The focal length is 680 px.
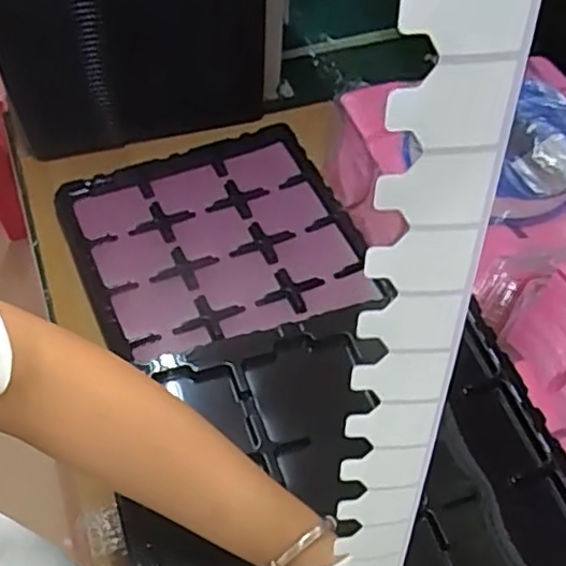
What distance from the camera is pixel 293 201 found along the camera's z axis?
0.898 m

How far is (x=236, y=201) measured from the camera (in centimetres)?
89.4

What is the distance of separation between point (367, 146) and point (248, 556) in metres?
0.551

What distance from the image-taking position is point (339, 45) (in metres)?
1.111

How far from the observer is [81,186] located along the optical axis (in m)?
0.891

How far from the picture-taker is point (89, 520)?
0.632 m

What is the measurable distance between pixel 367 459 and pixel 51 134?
102.1 cm

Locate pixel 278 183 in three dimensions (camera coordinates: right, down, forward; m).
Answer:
(-0.007, -0.122, 0.911)

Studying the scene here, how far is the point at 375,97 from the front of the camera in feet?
2.644

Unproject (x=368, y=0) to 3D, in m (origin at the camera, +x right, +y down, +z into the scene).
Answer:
(0.119, -0.391, 1.044)

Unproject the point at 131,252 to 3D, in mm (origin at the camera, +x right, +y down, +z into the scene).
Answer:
(-187, -31, 836)

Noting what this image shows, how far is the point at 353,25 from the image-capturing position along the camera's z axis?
1078 millimetres

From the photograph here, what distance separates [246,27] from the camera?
926 mm

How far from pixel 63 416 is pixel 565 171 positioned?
1.938ft

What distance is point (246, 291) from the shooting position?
0.803 m
